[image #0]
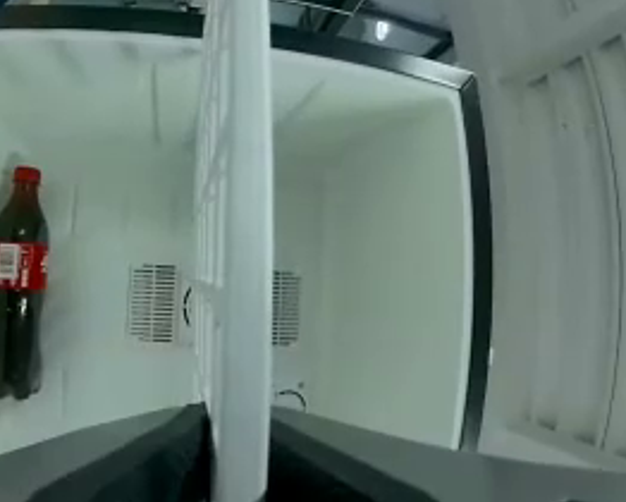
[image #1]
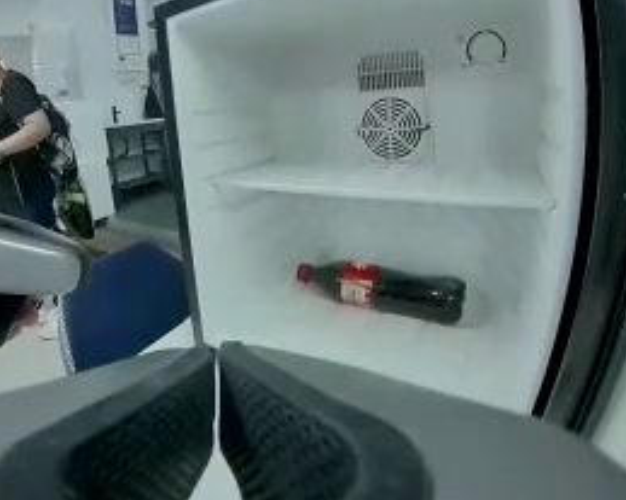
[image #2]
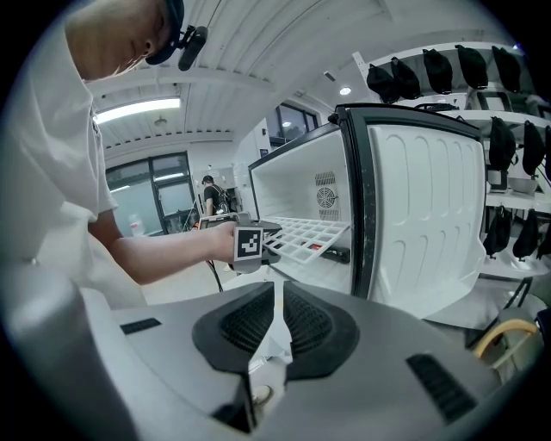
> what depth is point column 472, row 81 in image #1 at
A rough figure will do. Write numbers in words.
Forty-one centimetres
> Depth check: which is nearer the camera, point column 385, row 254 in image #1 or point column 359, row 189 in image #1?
Point column 359, row 189 in image #1
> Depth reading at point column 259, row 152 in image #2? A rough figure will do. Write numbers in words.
Three hundred seventy-three centimetres
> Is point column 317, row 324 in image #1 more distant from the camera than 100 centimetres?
No
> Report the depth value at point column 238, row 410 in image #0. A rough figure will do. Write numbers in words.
Eight centimetres
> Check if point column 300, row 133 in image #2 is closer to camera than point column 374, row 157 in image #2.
No
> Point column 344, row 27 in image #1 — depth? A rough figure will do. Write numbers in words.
Forty-one centimetres
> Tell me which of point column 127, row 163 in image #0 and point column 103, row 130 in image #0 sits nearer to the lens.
Point column 103, row 130 in image #0
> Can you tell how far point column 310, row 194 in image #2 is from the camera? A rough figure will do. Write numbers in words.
Fifty-five centimetres
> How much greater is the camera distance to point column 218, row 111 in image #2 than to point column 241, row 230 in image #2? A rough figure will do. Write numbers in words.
One hundred eighty-four centimetres
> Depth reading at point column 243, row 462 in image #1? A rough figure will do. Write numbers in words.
Eleven centimetres
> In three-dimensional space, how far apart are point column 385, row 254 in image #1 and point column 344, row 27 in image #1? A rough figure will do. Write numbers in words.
Thirty-two centimetres
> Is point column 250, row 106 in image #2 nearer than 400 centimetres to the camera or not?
Yes
